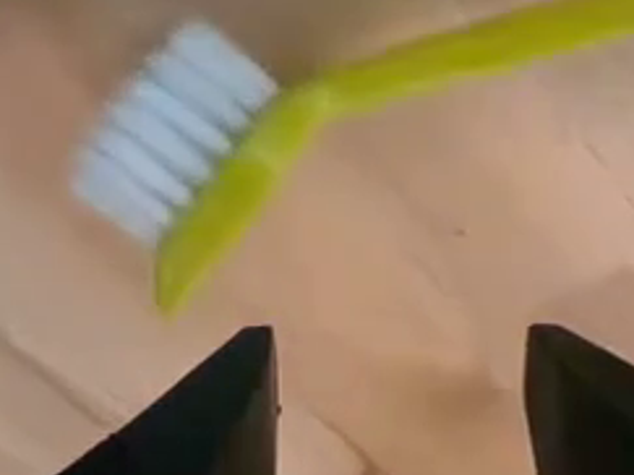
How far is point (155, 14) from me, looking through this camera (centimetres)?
The range from the camera to point (155, 14) is 14.8 cm.
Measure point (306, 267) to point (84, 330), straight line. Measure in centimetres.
The estimated distance from point (84, 330) to point (306, 267) is 6.0 cm.
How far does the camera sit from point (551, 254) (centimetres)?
Looking through the camera, point (551, 254) is about 17.2 cm away.
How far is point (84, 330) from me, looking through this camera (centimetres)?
From where the picture was taken, point (84, 330) is about 20.5 cm away.
